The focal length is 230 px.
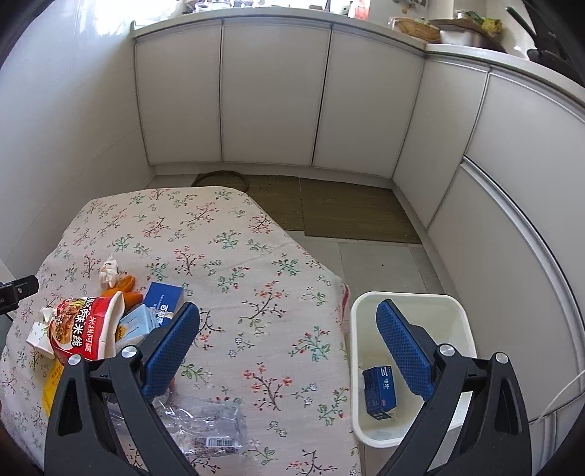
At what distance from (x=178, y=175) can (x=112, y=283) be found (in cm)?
90.0

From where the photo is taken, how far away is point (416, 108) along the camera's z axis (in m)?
0.71

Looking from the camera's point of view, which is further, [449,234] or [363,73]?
[363,73]

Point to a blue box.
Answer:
(378,388)

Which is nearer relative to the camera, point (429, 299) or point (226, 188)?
point (429, 299)

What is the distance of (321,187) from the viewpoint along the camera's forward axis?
3.287 feet

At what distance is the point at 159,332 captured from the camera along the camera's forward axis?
7.7cm

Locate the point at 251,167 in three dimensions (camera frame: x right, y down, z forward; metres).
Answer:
(-0.168, -0.346, 0.990)

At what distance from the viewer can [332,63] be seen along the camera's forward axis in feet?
2.08

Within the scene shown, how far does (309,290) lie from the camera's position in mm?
314

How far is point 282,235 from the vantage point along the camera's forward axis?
38.4cm

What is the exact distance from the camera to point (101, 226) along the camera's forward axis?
0.35 metres

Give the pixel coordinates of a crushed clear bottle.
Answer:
(205, 425)

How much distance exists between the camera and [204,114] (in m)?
0.78

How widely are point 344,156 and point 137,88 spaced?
0.99 meters

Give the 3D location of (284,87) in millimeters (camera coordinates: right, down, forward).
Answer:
(-12, -589, 714)

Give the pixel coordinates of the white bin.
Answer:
[399, 304]

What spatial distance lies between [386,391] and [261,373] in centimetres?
30.1

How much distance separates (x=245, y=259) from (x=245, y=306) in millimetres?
81

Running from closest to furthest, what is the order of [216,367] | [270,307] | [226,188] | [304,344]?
[216,367] < [304,344] < [270,307] < [226,188]
